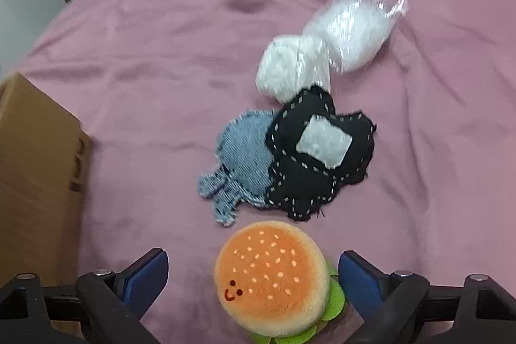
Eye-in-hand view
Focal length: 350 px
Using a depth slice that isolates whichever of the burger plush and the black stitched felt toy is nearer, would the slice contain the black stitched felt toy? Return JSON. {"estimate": "no"}
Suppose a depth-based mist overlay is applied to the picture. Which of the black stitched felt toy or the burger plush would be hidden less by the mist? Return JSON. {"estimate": "the burger plush"}
